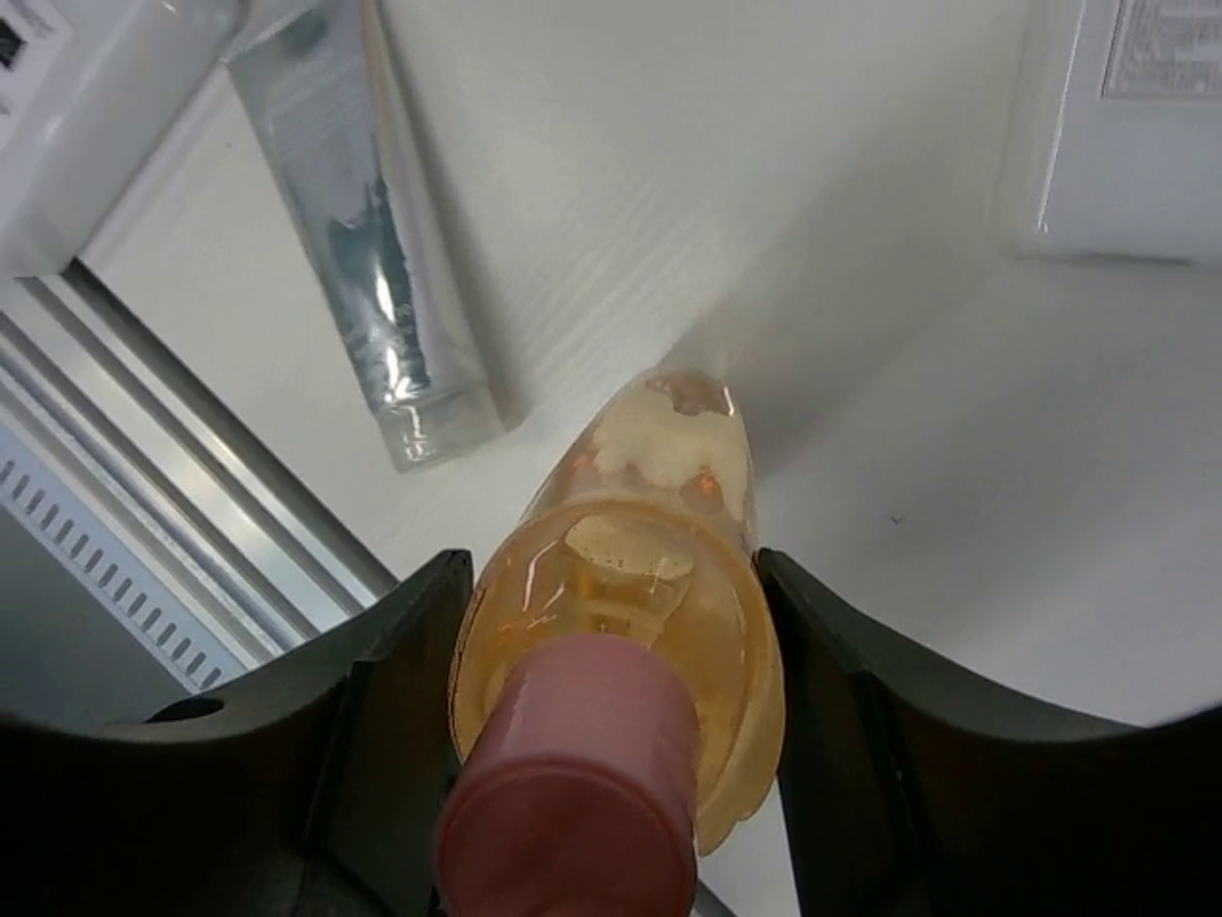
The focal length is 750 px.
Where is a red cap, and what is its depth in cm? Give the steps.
Pixel: (569, 810)
Opposite edges: (461, 775), (694, 775)
Size in pixels = 694 − 461 = 233 px
True size ≈ 2.7 cm
Distance = focal length × true size / size in pixels = 750 × 2.7 / 233 = 8.7 cm
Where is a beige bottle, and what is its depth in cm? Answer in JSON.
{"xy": [617, 696], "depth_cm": 9.3}
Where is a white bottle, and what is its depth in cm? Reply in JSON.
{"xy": [100, 75], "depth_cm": 28.6}
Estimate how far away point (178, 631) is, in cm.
39.7
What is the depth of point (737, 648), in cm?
11.3
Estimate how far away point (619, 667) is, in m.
0.10
